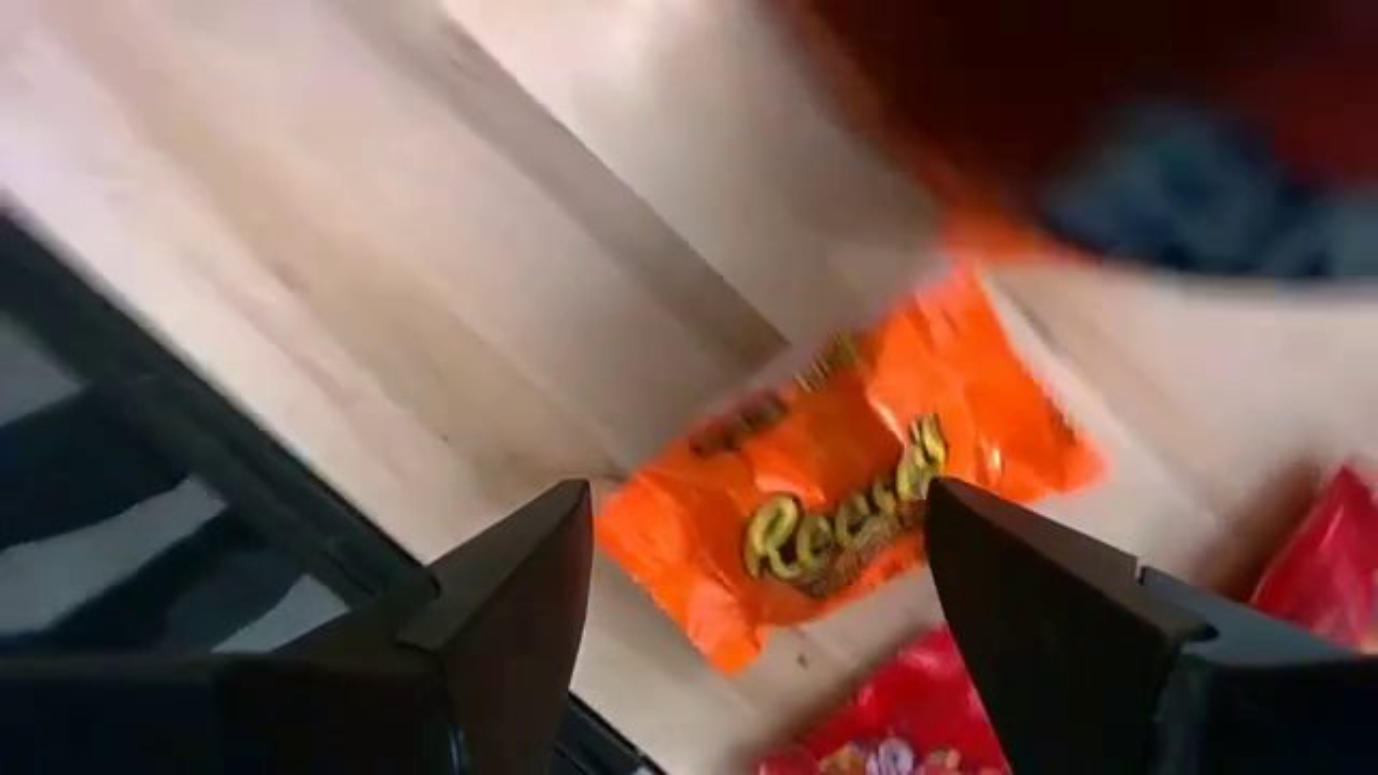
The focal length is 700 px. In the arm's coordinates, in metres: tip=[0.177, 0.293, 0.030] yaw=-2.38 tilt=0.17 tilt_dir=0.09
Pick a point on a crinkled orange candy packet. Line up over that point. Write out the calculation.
Crinkled orange candy packet: at (763, 526)
Spot straight below the gripper: (774, 461)
Error right in the image ≈ -0.002 m
Error up in the image ≈ -0.012 m
Image right, in the arm's axes = (cos(yaw), sin(yaw)) = (cos(-2.38), sin(-2.38)) = (-0.724, -0.690)
Image up, in the arm's axes = (-sin(yaw), cos(yaw)) = (0.690, -0.724)
Move = error right × image right + error up × image up = -0.002 × (-0.724, -0.690) + (-0.012) × (0.690, -0.724) = (-0.007, 0.010) m
Goal = tip + move = (0.177, 0.293) + (-0.007, 0.010) = (0.170, 0.303) m
Length of the move = √((-0.007)² + 0.010²) = 0.012 m
Lined up already (within 0.02 m)? 0.012 < 0.02, so yes
